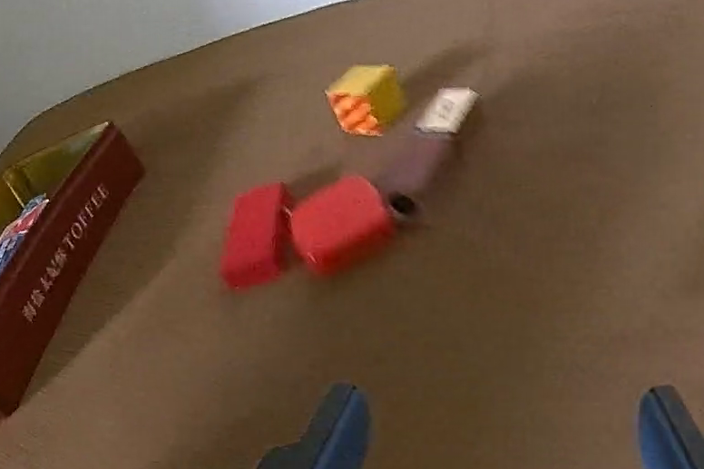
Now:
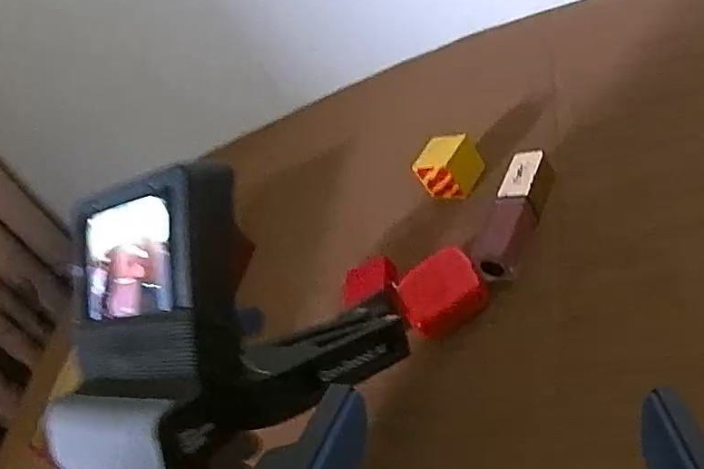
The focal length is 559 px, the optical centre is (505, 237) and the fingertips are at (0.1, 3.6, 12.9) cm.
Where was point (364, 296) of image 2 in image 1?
[252, 223]
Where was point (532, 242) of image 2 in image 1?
[452, 184]
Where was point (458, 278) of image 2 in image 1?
[362, 212]
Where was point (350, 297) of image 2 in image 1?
[237, 224]
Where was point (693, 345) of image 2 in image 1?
[632, 310]
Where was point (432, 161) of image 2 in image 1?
[349, 87]
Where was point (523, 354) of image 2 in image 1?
[428, 301]
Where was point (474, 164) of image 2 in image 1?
[395, 101]
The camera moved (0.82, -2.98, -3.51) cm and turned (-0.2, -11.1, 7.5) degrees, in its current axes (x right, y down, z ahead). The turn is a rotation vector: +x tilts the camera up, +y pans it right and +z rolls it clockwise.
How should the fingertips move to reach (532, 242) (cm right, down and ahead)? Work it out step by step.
In image 1: (452, 184)
Lens distortion: small
With the camera's turn undone = (452, 184) rotated by (0.2, 11.1, -7.5) degrees = (554, 182)
Disparity in y = 182 − 242 = -60 px
Pixels from centre = 182 − 237 = -55 px
Depth = (focal length × move down − pixels from centre × move ahead) / disparity = (559 × (-2.98) − (-55) × (-3.51)) / (-60) = (-1665.82 − 193.05) / (-60) = -1858.87 / (-60) = 31.0 cm
Right of the camera = (x − centre x) × depth / focal length = (532 − 505) × 31.0 / 559 = 1.5 cm
Down from the camera = (y − centre y) × depth / focal length = (242 − 237) × 31.0 / 559 = 0.3 cm
Offset = (right, down, depth) − fingertips = (1.5, 0.3, 31.0) − (0.1, 3.6, 12.9) = (1.4, -3.3, 18.1) cm
If I closed now, would that point be between the fingertips? no
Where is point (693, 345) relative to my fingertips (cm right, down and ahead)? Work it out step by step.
In image 1: (632, 310)
Lens distortion: too large to triangulate
Depth ≈ 22.8 cm
Right of the camera ≈ 8.1 cm
Down from the camera ≈ 4.6 cm
Offset = (right, down, depth) − fingertips = (8.1, 4.6, 22.8) − (0.1, 3.6, 12.9) = (8.0, 1.0, 9.9) cm
If I closed now, would that point be between the fingertips? no
